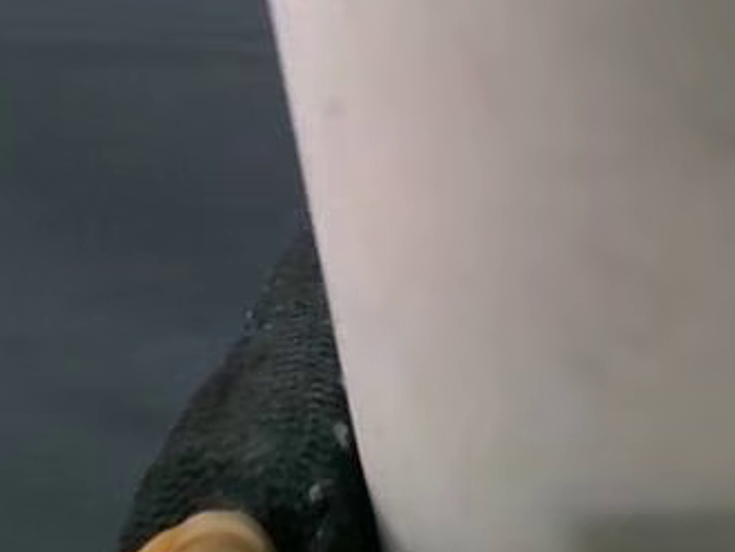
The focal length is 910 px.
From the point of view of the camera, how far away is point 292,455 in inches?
2.39

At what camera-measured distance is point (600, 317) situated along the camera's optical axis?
5.1cm

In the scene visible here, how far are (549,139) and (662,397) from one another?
0.02m

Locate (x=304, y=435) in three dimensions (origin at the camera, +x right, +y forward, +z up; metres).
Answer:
(-0.004, 0.062, -0.010)

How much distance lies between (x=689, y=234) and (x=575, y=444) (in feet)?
0.04

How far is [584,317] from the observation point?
2.03 inches

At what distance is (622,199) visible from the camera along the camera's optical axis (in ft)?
0.15

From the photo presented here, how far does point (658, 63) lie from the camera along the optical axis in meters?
0.04

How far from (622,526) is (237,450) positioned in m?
0.03

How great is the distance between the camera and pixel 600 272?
0.163 ft

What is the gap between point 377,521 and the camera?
6.4 centimetres

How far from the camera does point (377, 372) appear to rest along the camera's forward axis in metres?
0.05

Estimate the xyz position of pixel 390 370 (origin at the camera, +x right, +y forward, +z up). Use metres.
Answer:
(0.002, 0.054, -0.005)

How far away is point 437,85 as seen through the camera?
0.153 ft

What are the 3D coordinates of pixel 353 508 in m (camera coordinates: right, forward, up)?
(-0.001, 0.062, -0.015)
